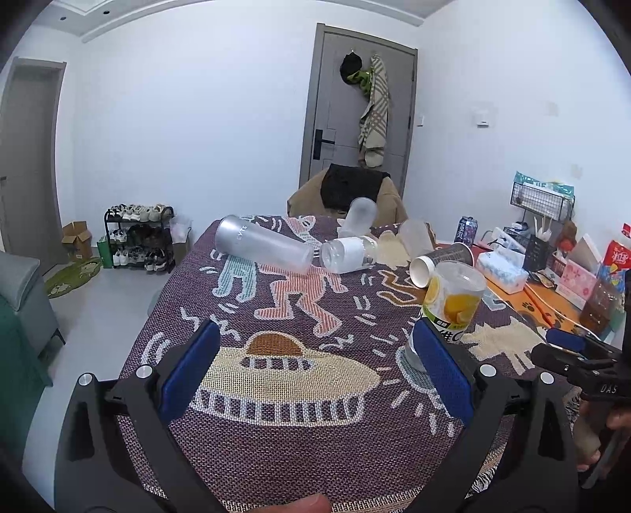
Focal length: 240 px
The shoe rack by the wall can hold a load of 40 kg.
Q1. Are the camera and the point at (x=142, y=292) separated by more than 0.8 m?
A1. Yes

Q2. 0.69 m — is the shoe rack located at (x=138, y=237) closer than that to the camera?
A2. No

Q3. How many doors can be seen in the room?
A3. Two doors.

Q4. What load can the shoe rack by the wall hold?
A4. 40 kg.

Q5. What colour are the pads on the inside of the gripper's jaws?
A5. The pads are dark blue.

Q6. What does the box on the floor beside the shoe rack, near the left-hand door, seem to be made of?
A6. It seems to be made of cardboard.

